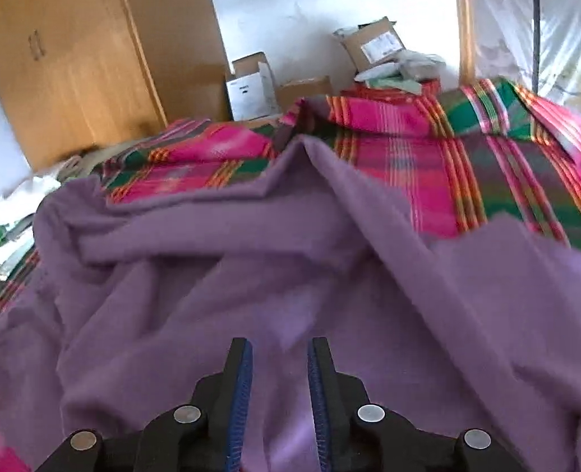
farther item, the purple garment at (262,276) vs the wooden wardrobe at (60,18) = wooden wardrobe
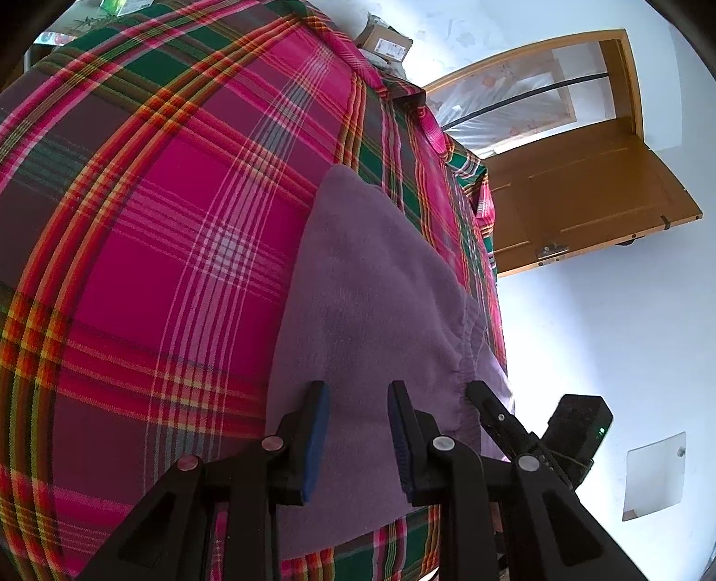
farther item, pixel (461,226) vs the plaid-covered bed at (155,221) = pixel (461,226)
